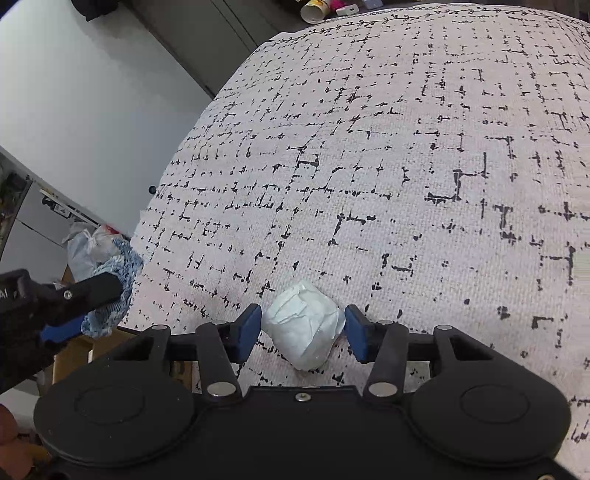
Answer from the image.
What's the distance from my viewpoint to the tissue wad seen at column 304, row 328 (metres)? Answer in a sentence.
Along the camera's viewing axis, the tissue wad seen at column 304, row 328 is 0.13 m out.
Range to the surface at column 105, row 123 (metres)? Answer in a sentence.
The camera's distance to the surface at column 105, row 123 comes out to 0.92 m.
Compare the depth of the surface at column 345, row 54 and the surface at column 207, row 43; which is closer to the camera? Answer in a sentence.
Of the surface at column 345, row 54 and the surface at column 207, row 43, the lower depth value goes to the surface at column 345, row 54.
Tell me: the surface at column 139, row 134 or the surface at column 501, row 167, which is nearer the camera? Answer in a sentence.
Of the surface at column 139, row 134 and the surface at column 501, row 167, the lower depth value goes to the surface at column 501, row 167.
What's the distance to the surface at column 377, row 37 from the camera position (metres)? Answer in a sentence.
Along the camera's viewing axis, the surface at column 377, row 37 is 0.29 m out.
